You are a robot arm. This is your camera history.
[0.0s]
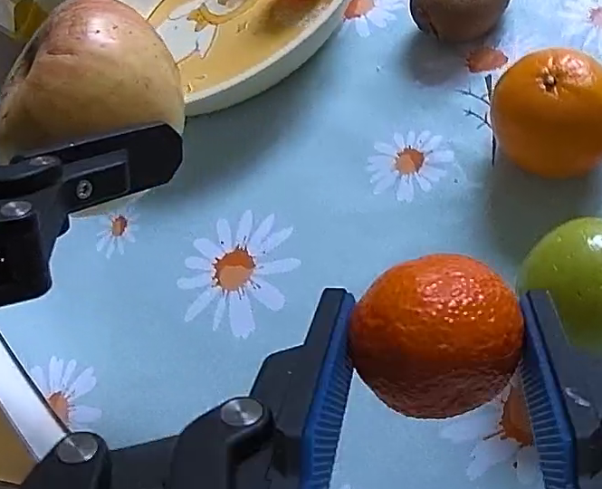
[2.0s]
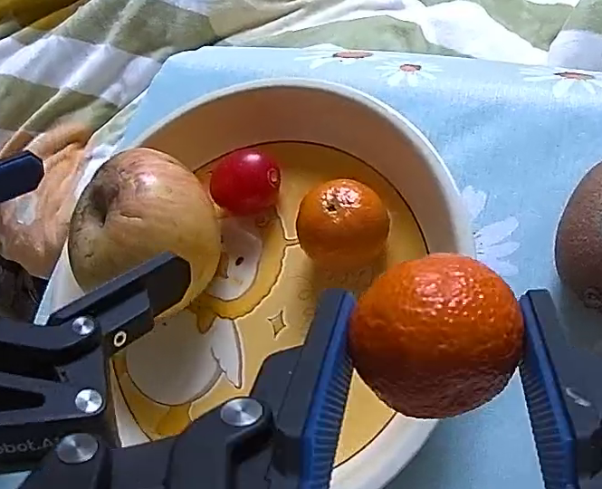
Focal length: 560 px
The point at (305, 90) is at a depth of 0.25m.
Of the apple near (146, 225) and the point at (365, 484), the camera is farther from the apple near (146, 225).
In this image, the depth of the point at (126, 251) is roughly 0.21m.
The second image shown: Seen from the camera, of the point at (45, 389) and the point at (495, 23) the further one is the point at (495, 23).
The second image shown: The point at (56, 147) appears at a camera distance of 0.67m.
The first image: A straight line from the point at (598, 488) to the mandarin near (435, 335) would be 0.04m long.
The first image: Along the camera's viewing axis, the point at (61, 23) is 0.15m out.
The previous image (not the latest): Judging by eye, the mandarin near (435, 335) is 0.10m from the camera.
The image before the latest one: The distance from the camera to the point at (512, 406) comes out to 0.20m.
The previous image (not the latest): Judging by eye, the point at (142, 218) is 0.32m from the camera.
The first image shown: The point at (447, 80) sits 0.28m from the camera.
